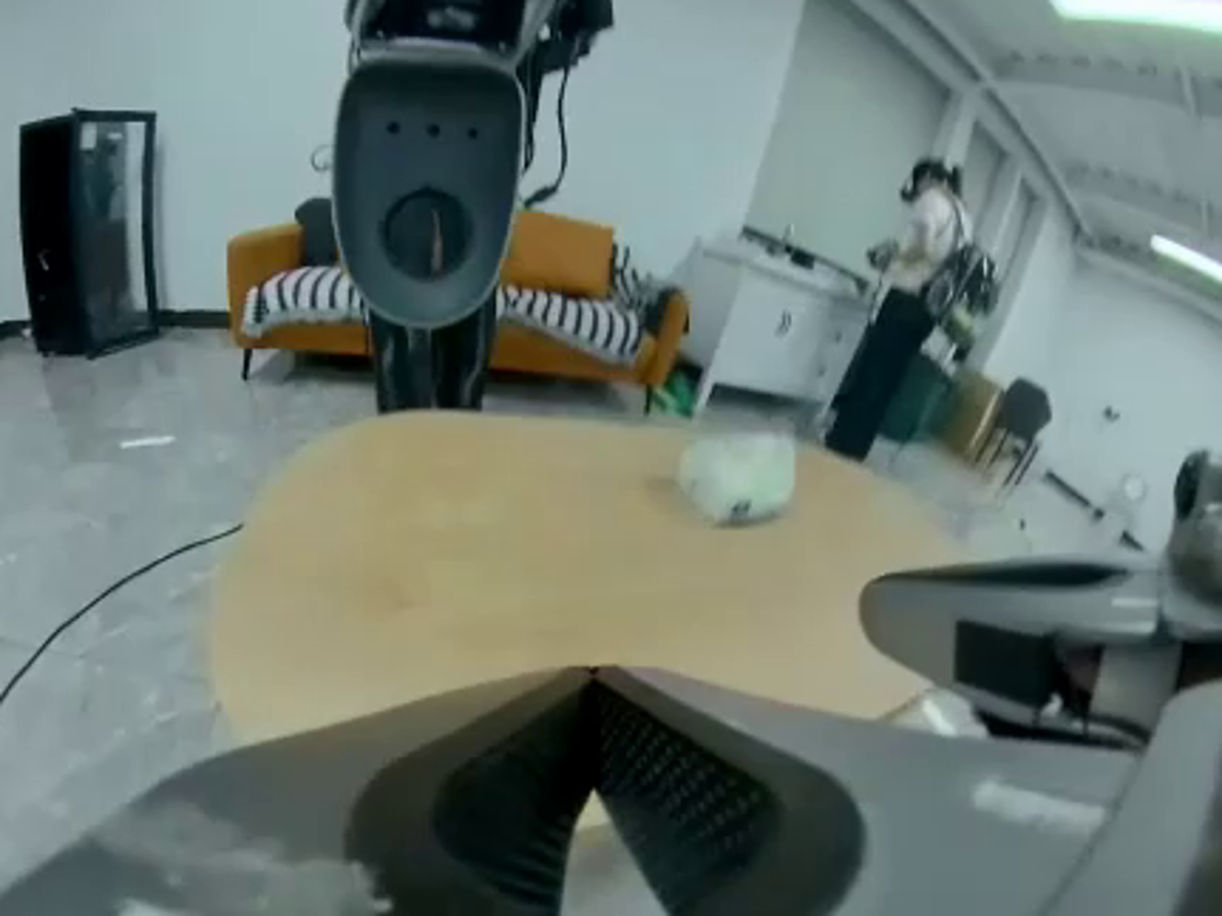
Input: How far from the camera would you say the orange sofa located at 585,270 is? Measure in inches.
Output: 73.7 in
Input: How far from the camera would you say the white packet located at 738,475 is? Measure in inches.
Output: 19.6 in
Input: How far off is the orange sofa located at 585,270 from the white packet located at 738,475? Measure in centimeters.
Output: 162.6 cm
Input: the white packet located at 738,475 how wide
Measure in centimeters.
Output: 11.6 cm
